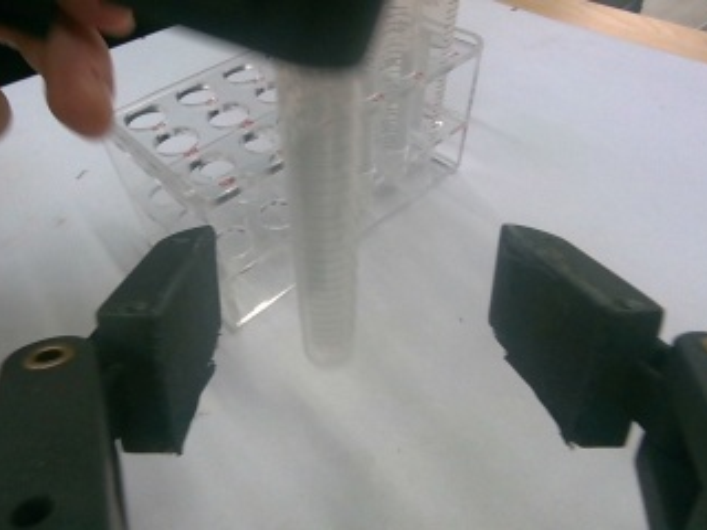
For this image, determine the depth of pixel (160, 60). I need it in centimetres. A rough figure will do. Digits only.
37

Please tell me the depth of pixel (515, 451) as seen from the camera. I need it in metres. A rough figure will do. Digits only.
0.17

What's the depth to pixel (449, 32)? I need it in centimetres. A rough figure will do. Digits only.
21

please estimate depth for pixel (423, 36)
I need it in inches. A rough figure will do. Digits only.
8

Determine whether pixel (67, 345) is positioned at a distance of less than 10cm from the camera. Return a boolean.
true

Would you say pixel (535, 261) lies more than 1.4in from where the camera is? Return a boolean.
true

